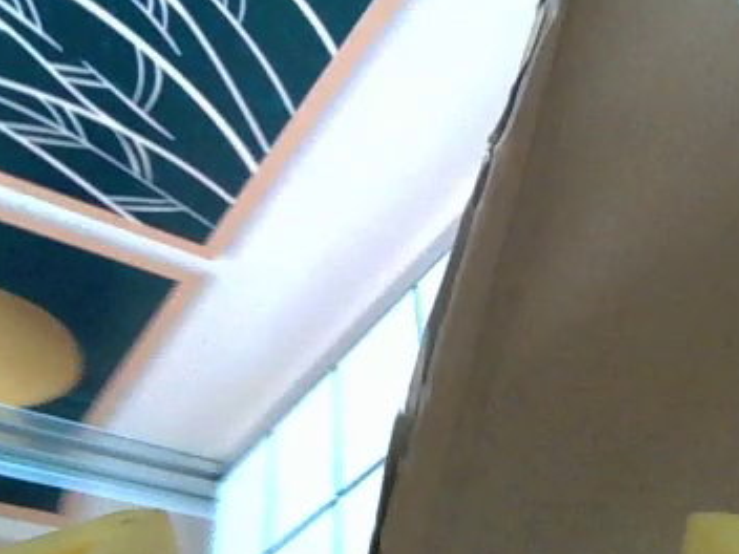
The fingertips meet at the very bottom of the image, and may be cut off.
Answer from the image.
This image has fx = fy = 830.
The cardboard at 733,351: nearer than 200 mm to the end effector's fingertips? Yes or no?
Yes

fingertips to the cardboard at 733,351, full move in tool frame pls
74 mm right, then 36 mm down, then 96 mm forward

